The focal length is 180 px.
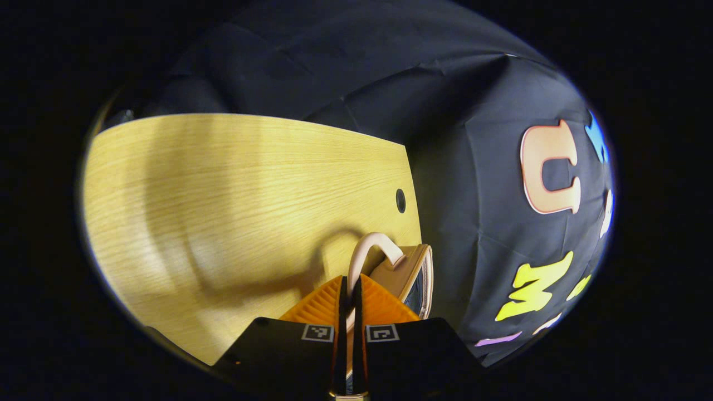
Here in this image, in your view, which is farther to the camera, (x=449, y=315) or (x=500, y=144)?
(x=449, y=315)

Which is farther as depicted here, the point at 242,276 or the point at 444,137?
the point at 444,137

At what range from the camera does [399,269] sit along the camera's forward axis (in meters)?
0.186

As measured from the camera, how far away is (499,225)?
0.350 metres

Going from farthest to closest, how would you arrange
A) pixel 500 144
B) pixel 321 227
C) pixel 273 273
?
pixel 500 144, pixel 321 227, pixel 273 273

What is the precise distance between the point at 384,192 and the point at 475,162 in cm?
26.7

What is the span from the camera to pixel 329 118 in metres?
0.466

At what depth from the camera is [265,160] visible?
0.119m

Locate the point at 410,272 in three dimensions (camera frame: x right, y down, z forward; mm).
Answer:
(61, 88, 175)

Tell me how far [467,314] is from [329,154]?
77.1 cm

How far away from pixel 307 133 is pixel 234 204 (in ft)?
0.328

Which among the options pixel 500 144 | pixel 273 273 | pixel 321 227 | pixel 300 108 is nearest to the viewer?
pixel 273 273

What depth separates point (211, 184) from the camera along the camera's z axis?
0.084m

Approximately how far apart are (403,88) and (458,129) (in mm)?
183

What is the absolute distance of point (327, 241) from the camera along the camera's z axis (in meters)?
0.167

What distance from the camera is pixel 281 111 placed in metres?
0.423

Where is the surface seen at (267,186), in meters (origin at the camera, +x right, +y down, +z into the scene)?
(-0.066, -0.014, 0.120)

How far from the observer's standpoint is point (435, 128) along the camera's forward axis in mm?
371

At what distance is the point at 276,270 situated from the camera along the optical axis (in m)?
0.116

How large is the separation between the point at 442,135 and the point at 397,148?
129 mm

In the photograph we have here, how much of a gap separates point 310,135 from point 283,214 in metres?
0.090

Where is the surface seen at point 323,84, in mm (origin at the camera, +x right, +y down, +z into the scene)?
(-80, -332, 340)

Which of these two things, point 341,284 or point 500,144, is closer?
point 341,284
